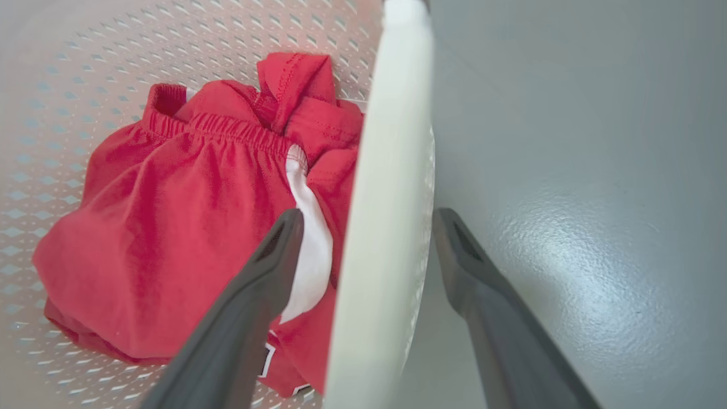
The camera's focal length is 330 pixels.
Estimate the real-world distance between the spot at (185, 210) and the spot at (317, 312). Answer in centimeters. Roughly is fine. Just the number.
9
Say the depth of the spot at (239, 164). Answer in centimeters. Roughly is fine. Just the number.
17
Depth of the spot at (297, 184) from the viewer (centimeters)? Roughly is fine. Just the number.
17
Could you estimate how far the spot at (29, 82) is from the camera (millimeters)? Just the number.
178
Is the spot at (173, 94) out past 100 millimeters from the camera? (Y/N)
Y.
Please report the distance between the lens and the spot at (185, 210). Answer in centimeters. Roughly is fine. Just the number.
16
